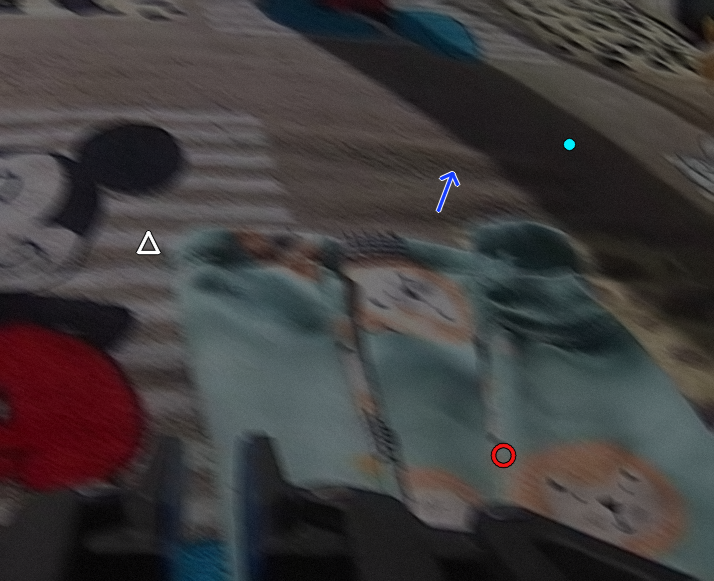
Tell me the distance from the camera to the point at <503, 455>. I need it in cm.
25.9
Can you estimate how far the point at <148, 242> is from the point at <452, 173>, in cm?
18.1
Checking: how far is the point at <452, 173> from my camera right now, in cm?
43.1
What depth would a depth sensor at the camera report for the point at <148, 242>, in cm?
32.3
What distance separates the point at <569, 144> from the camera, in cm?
51.1
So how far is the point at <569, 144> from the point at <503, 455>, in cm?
30.6
